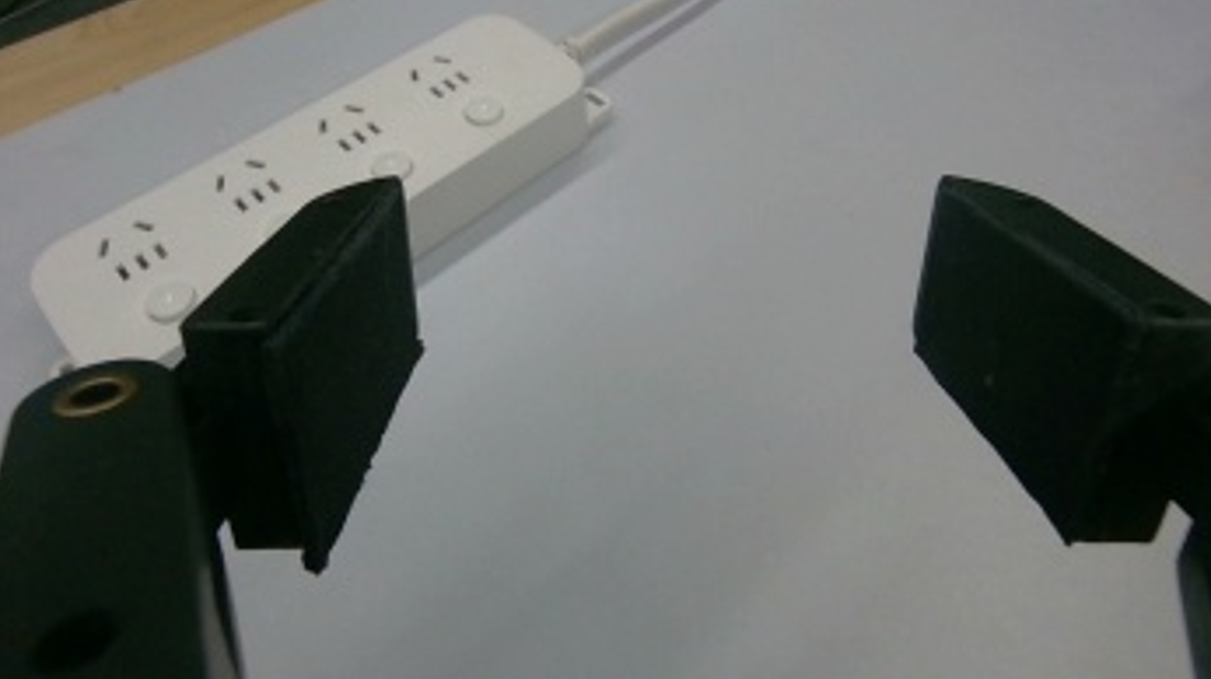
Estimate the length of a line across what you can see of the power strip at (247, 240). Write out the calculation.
Physical size ≈ 19.9 cm
Opposite edges: (62, 338), (580, 66)
Size in pixels = √((580 − 62)² + (338 − 66)²) = 585 px
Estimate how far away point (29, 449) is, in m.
0.064
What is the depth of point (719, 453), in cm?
24.4
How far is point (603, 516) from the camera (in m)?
0.231
